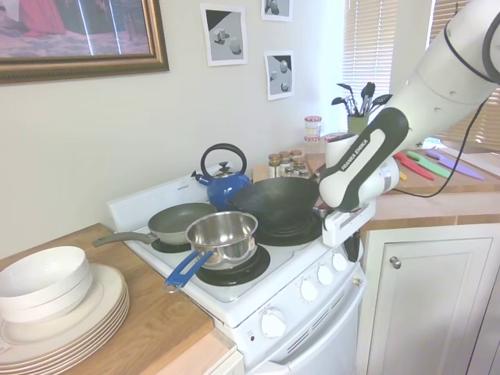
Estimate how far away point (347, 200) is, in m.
0.599
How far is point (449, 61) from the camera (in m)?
0.409
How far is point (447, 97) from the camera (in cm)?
43.6
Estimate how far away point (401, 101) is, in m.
0.481
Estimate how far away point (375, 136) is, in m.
0.512
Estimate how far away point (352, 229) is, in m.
0.782
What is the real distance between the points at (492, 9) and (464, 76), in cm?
7.7
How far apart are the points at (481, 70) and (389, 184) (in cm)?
28.3
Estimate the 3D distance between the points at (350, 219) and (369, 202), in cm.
8.8
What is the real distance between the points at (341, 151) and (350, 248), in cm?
27.8
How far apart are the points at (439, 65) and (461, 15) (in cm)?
6.1
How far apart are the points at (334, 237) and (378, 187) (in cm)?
17.5
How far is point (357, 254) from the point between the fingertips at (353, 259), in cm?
2.3
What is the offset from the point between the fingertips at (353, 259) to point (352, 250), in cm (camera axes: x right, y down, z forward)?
-1.2, -3.2, -3.1
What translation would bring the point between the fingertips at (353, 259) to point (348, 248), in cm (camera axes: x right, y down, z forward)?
-2.2, -3.6, -2.2
